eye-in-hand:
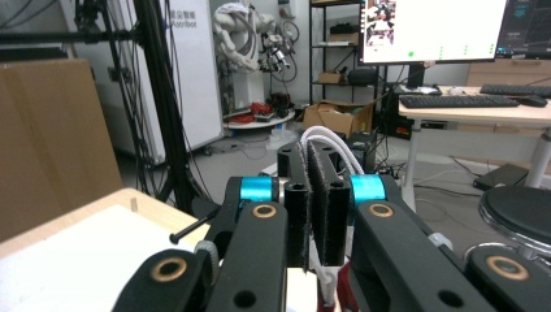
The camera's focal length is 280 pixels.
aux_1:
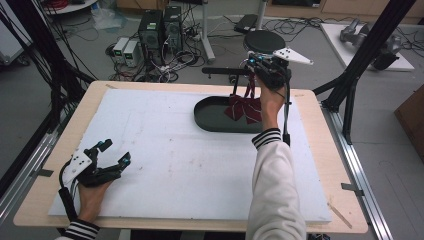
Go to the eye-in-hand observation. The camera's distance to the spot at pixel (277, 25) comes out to 303 centimetres.
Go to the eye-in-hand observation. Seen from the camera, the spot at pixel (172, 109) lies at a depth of 130 centimetres.
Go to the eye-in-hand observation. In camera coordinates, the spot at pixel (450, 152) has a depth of 158 centimetres.
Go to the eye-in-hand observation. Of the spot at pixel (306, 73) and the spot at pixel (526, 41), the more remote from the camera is the spot at pixel (306, 73).
